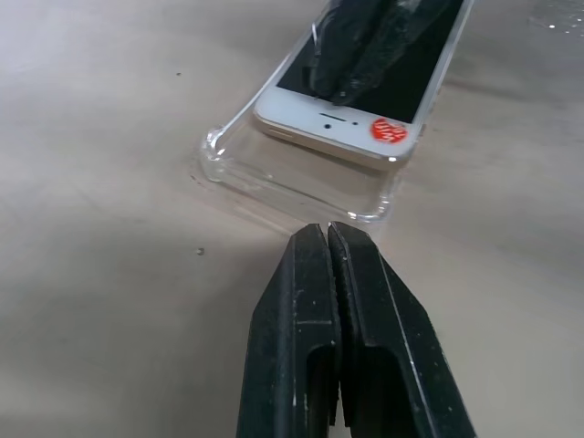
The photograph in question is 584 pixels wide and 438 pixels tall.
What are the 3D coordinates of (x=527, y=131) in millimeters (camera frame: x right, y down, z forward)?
(86, -32, 129)

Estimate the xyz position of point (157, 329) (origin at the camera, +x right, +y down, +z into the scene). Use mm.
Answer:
(-35, 28, 92)

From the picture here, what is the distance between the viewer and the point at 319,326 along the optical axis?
0.060 m

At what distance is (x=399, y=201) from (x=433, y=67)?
5.6 cm

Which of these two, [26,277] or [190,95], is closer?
[26,277]

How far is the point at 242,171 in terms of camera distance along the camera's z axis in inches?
4.60

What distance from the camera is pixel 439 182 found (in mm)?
117

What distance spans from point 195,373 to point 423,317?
0.054 m

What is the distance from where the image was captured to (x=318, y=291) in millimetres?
66

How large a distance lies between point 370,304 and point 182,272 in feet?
0.190

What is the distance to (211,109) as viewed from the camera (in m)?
0.128

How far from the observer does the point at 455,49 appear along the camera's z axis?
15.0cm

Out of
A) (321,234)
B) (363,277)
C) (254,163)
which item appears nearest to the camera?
(363,277)

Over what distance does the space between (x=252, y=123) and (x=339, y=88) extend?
3.2cm

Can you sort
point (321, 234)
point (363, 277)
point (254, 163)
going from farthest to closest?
point (254, 163) > point (321, 234) > point (363, 277)

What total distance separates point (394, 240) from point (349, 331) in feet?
0.168

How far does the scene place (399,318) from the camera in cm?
6.1

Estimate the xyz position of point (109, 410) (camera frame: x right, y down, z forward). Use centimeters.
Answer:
(-4.1, 4.3, 8.0)

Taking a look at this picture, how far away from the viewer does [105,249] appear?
0.103 meters

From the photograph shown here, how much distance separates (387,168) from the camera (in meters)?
0.115

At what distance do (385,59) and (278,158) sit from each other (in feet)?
0.163

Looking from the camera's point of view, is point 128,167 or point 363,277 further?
point 128,167

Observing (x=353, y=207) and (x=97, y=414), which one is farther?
(x=353, y=207)
